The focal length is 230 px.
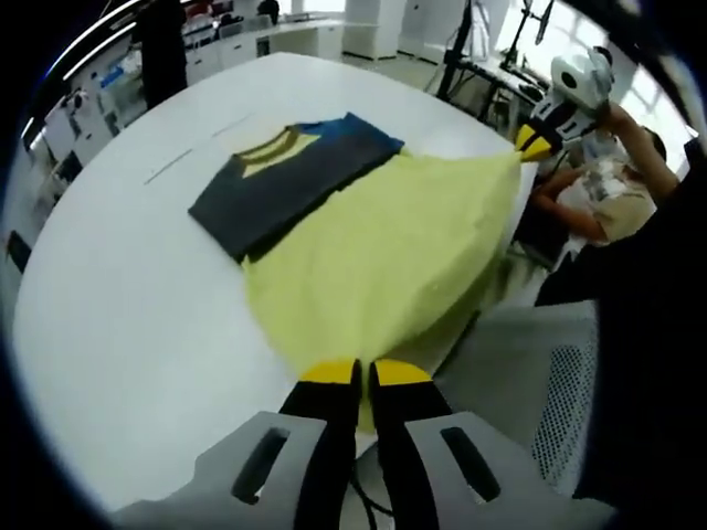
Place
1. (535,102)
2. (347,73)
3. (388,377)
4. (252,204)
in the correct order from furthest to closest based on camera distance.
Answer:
(347,73)
(535,102)
(252,204)
(388,377)

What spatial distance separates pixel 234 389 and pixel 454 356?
24.5cm

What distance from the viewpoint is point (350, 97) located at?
0.481 m

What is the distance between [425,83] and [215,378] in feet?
12.435

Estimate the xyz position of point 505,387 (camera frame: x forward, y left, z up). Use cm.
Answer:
(16.3, -13.1, -11.7)

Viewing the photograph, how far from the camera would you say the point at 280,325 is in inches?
8.55

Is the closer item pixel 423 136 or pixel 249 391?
pixel 249 391

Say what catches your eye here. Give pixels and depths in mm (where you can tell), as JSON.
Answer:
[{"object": "shirt", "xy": [365, 254]}, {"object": "white bench", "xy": [133, 331]}, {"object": "blue sleeve", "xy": [359, 133], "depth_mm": 382}, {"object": "yellow collar", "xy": [271, 149], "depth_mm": 348}]

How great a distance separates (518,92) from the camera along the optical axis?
423 millimetres

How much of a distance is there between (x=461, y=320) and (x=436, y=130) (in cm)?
40.9

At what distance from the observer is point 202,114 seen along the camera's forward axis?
42.3cm

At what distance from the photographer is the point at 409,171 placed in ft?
1.065

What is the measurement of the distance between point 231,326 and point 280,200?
0.170 m

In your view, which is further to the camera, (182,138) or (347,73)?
(347,73)

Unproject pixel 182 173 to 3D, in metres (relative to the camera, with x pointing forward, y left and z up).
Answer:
(0.316, 0.333, 0.158)

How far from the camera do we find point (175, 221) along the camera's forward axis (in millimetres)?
270

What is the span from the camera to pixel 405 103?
498mm

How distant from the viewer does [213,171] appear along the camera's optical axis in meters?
0.322
